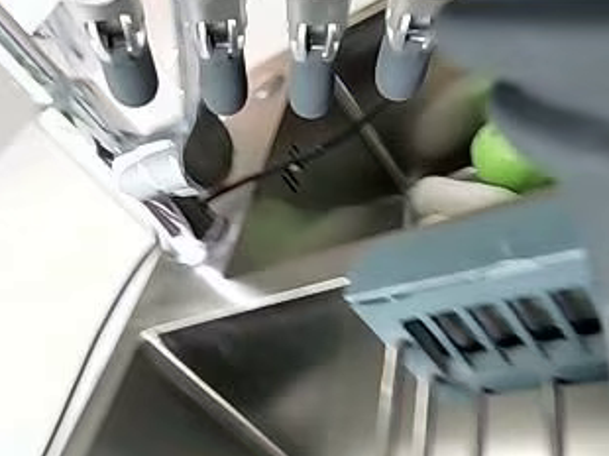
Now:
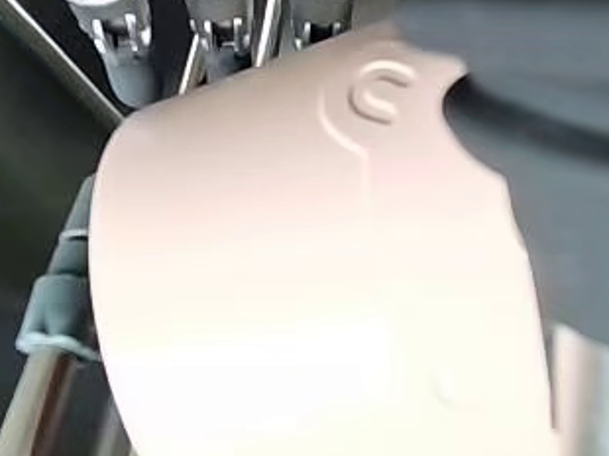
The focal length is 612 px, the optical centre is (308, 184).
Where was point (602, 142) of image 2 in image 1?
on the gripper
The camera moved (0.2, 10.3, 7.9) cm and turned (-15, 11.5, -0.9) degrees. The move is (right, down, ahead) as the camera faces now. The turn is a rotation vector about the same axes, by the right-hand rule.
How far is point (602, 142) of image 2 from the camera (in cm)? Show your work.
Match in image 1: it moves with the camera, so can't triangulate
Depth by eye ≈ 6.1 cm
